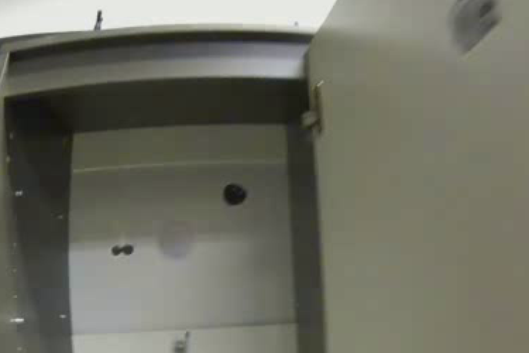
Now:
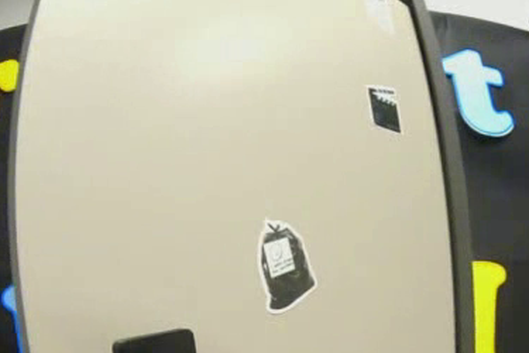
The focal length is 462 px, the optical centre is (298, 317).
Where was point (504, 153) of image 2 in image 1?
hidden
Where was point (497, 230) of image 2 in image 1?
hidden
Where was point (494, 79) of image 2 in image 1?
hidden
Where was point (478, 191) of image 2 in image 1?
hidden
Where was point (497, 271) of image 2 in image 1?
hidden
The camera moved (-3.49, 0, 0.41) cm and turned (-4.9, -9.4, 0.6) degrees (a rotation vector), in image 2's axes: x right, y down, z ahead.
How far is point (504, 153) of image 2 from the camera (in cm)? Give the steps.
In image 1: hidden, so can't triangulate
Estimated depth ≈ 99.9 cm
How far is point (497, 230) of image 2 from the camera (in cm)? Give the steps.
In image 1: hidden, so can't triangulate
Estimated depth ≈ 100.2 cm
